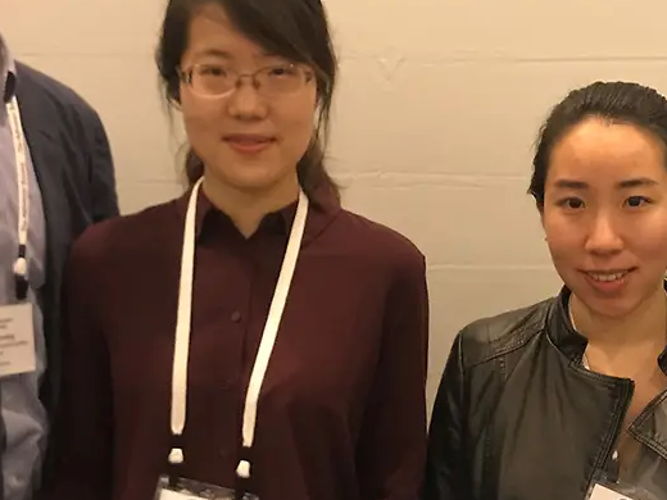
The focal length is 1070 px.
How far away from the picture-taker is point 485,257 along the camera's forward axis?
2155 mm

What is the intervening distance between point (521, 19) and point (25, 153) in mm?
959

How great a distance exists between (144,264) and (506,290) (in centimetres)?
81

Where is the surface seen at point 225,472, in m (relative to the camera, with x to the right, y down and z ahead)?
(-0.15, 0.32, 1.56)

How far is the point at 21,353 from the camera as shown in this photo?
1.64m

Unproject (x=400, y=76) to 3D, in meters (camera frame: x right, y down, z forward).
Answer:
(0.14, -0.34, 2.14)

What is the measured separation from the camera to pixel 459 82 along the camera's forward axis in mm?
2123

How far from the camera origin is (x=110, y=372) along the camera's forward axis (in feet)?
5.45

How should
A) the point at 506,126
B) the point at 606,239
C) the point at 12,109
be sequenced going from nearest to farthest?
the point at 606,239 → the point at 12,109 → the point at 506,126

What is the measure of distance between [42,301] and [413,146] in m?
0.79

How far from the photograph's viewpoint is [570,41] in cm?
208

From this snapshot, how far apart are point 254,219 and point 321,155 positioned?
22cm

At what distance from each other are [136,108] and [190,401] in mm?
861

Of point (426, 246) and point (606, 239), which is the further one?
point (426, 246)

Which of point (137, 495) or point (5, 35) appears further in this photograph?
point (5, 35)

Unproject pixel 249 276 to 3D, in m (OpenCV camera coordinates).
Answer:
(-0.12, 0.04, 1.62)

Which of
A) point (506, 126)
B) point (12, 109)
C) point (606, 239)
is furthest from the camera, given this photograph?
point (506, 126)

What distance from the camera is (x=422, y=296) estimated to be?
65.7 inches

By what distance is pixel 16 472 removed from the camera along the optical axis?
5.52ft

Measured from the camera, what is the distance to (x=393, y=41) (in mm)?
2134

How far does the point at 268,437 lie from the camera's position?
154cm

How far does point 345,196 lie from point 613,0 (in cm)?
66

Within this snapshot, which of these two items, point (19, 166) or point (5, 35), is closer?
point (19, 166)
